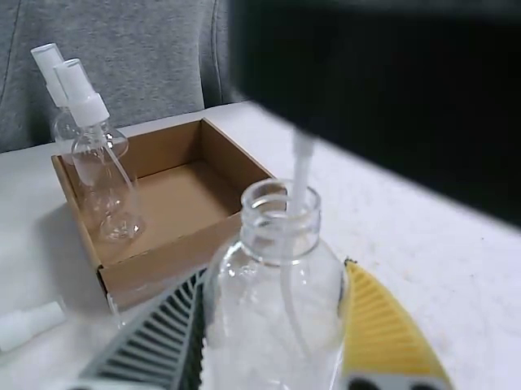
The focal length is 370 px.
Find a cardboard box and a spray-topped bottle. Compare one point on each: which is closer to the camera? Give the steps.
Cardboard box: at (194, 174), depth ≈ 39.6 cm
Spray-topped bottle: at (47, 57), depth ≈ 25.5 cm
Depths: 25.5 < 39.6
Closer to the camera: spray-topped bottle
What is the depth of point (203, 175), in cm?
39.6
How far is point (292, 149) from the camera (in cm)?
43.1
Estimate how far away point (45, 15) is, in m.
0.370
